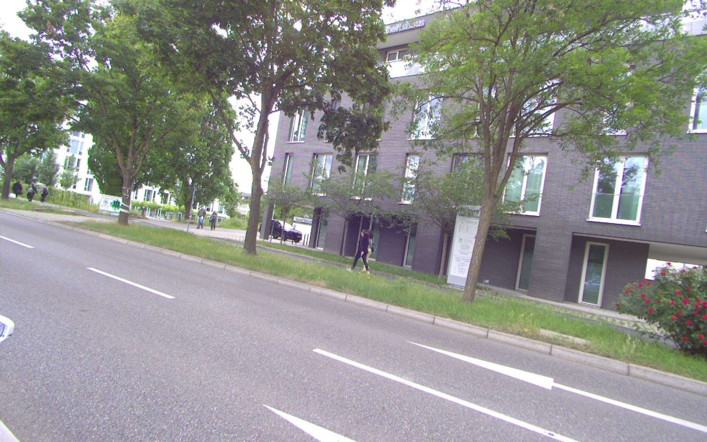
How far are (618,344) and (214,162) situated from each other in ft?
117

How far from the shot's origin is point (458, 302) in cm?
783

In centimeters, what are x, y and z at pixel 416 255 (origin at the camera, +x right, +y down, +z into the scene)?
(325, 123, 1914)

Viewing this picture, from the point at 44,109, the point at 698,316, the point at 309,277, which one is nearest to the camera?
the point at 698,316

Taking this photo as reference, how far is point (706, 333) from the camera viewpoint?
20.0ft

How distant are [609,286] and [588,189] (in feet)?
13.4

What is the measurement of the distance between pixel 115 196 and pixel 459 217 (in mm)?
29074

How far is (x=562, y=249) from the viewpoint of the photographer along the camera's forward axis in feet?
50.2

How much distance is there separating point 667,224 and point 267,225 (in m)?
22.1

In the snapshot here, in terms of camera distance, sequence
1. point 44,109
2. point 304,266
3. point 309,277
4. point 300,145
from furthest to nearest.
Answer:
1. point 300,145
2. point 44,109
3. point 304,266
4. point 309,277

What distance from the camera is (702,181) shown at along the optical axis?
13.0 meters

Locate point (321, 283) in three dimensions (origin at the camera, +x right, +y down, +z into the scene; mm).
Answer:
(-819, 1231, 8814)

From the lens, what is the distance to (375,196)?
58.6ft

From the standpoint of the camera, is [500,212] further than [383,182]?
No

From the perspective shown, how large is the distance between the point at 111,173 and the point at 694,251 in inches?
1465

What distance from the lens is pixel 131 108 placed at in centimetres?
1665

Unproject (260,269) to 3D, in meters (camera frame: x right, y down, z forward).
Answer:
(-2.52, 0.99, 9.69)

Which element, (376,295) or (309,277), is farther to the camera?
(309,277)

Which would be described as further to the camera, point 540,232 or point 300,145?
point 300,145

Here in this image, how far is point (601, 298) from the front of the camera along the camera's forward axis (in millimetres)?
15739

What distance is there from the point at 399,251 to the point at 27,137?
26.9 m

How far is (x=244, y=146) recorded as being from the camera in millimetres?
12162

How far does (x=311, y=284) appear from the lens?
8686 millimetres
